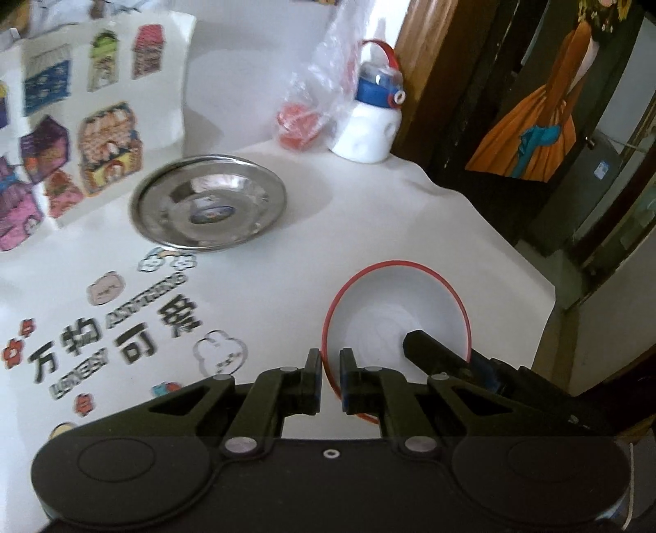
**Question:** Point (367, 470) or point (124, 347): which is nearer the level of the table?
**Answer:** Point (124, 347).

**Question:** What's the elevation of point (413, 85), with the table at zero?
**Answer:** Around 13.0cm.

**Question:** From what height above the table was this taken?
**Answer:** Around 23.3cm.

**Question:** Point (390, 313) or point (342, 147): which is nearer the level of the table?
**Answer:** Point (342, 147).

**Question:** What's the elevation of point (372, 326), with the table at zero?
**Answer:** Around 9.3cm.

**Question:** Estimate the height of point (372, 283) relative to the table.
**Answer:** Around 10.9cm.

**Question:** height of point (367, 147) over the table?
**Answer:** Around 3.3cm.

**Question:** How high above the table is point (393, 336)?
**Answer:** Around 9.0cm.

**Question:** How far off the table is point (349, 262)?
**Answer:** Around 0.0cm.

